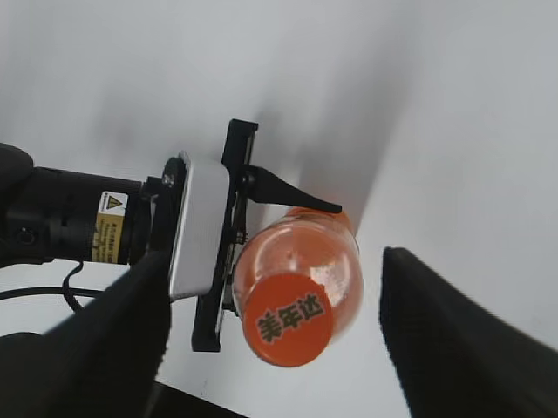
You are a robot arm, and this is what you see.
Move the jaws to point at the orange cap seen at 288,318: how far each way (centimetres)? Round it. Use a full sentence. To line the gripper up with the orange cap seen at 288,318, it should move 0 centimeters to the right and 2 centimeters down.
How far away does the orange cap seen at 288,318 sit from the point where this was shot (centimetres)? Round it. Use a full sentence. The camera sees the orange cap seen at 288,318 at a depth of 14 centimeters.
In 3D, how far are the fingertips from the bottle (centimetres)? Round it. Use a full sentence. The gap from the gripper tips to the bottle is around 2 centimeters.
